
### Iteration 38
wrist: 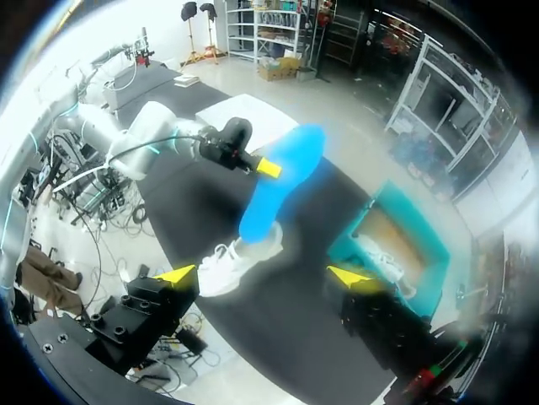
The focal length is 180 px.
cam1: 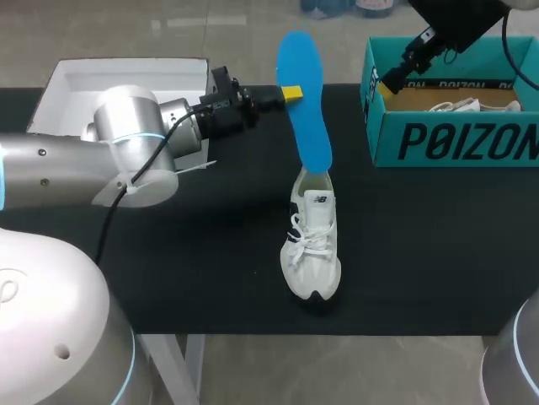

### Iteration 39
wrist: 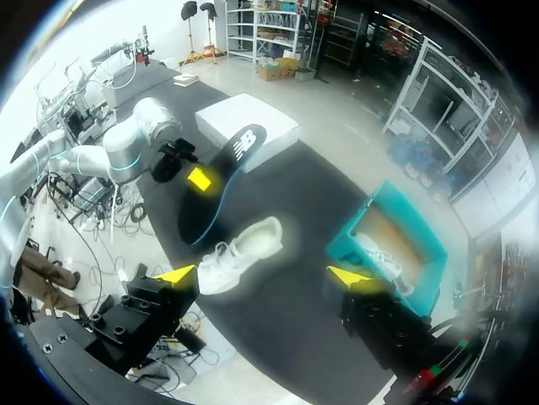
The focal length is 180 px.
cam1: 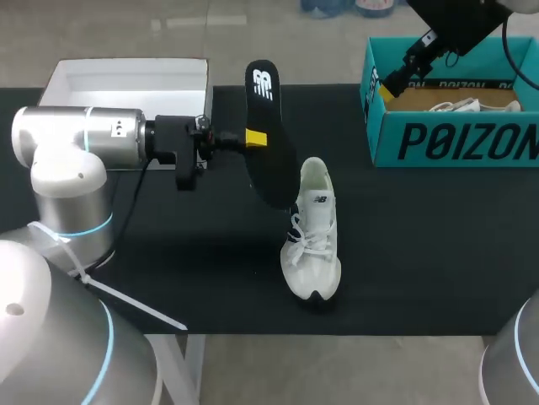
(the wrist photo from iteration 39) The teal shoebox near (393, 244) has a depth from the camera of 0.532 m.
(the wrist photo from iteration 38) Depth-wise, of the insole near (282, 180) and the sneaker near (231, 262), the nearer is the insole.
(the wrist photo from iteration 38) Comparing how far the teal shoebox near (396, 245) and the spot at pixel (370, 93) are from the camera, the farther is the spot at pixel (370, 93).
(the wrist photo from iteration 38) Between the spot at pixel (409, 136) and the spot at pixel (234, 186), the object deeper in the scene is the spot at pixel (409, 136).
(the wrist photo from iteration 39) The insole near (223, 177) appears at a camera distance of 0.300 m.
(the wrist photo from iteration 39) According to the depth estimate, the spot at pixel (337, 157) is 1.811 m from the camera.
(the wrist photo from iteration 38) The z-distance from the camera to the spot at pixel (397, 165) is 1.794 m.
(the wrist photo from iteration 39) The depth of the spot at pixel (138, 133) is 0.352 m.
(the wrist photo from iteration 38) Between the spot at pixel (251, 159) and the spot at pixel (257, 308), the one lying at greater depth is the spot at pixel (257, 308).
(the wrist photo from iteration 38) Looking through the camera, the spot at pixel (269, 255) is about 0.499 m away.
